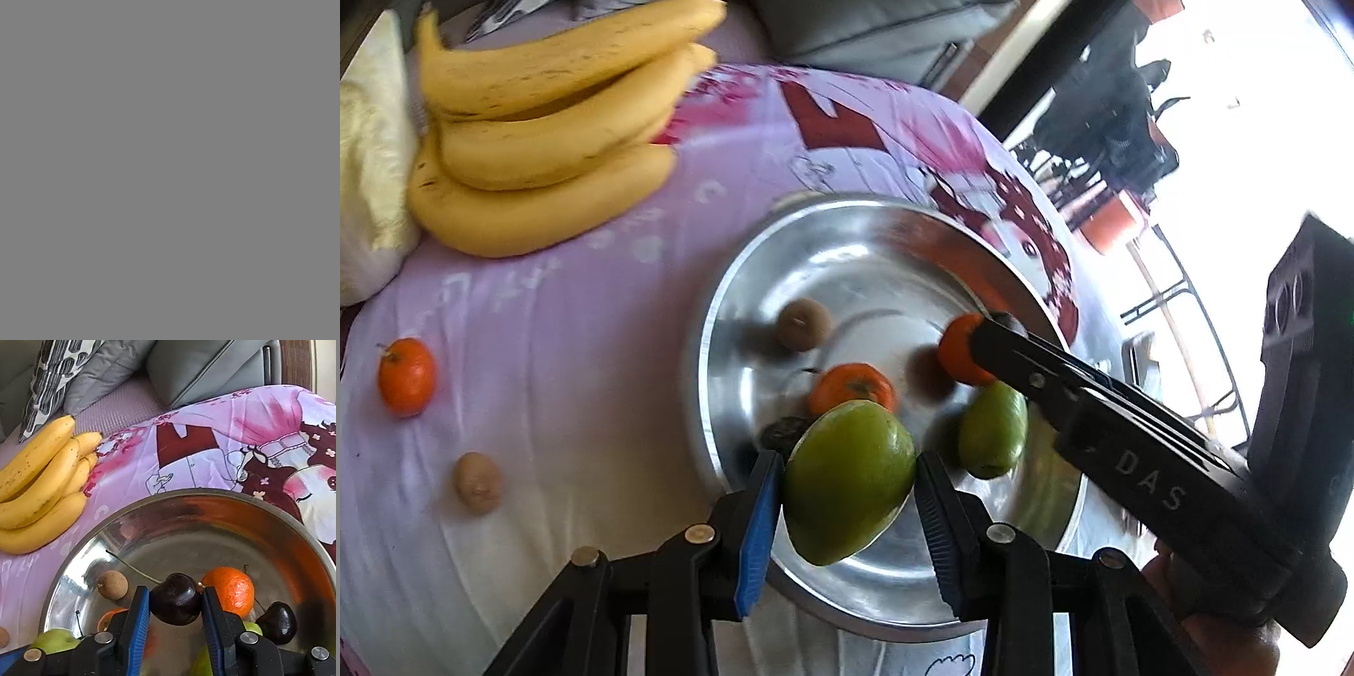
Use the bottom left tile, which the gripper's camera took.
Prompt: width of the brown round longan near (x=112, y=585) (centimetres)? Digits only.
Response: 2.7

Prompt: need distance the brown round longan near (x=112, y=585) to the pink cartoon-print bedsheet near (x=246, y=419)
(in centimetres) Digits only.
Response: 27.9

